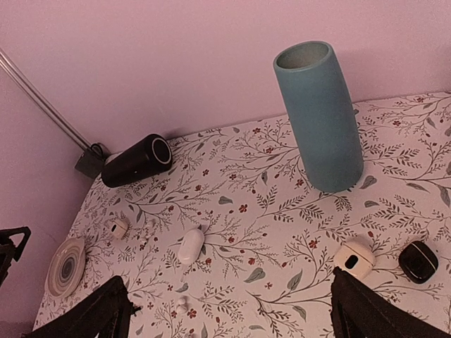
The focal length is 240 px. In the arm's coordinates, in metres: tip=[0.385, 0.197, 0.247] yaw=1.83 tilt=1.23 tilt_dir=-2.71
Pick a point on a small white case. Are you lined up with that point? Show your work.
Small white case: at (354, 257)
Going straight down, the gripper lands at: (312, 322)
Error right in the image ≈ 0.071 m
Error up in the image ≈ 0.067 m
Image right, in the arm's axes = (cos(yaw), sin(yaw)) = (cos(1.83), sin(1.83)) = (-0.256, 0.967)
Image up, in the arm's axes = (-sin(yaw), cos(yaw)) = (-0.967, -0.256)
Move = error right × image right + error up × image up = 0.071 × (-0.256, 0.967) + 0.067 × (-0.967, -0.256) = (-0.083, 0.052) m
Target = tip + move = (0.385, 0.197) + (-0.083, 0.052) = (0.302, 0.249) m
Distance to move = √((-0.083)² + 0.052²) = 0.098 m
Lined up (within 0.02 m)? 0.098 ≥ 0.02, so no
